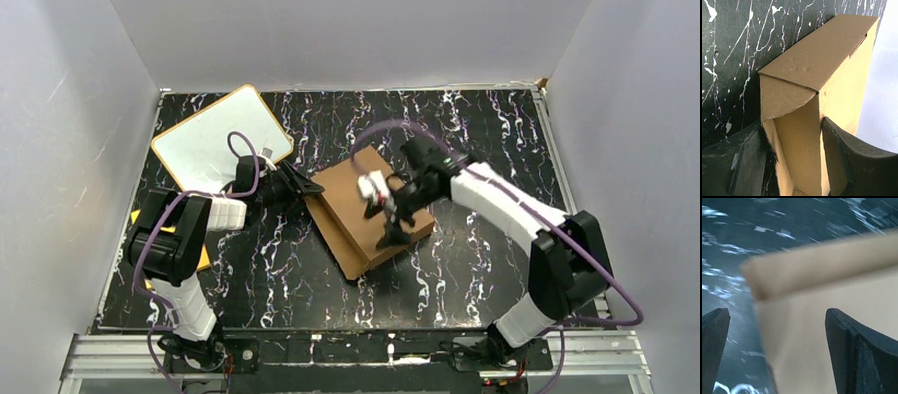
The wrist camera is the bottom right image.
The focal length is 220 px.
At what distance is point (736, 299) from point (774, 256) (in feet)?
0.24

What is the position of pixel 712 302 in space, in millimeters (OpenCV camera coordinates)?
(-112, 8, 267)

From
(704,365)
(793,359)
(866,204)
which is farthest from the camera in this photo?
(866,204)

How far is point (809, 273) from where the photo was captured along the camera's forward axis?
10.15 inches

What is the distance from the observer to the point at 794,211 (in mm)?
282

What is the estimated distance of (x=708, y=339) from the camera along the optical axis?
0.11 meters

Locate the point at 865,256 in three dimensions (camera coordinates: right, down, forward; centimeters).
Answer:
(7.9, -4.8, 26.4)

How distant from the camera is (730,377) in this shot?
0.26 metres

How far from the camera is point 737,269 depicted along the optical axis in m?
0.27

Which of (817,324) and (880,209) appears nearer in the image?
(817,324)

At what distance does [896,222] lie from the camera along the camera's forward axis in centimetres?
29.2

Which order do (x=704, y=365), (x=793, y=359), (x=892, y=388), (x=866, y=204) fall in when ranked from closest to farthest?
(x=892, y=388) < (x=704, y=365) < (x=793, y=359) < (x=866, y=204)

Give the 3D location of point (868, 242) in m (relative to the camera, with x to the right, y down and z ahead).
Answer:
(0.082, -0.064, 0.258)

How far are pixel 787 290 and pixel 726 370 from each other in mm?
125

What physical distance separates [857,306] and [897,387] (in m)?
0.16

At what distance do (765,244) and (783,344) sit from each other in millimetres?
136

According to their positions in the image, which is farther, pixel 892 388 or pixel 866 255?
pixel 866 255

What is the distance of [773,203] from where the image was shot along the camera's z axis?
280mm

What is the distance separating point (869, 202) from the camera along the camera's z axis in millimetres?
290

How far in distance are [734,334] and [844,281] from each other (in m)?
0.15

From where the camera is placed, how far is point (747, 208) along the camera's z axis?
27.7 cm

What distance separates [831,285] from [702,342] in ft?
0.62

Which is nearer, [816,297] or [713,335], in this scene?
[713,335]
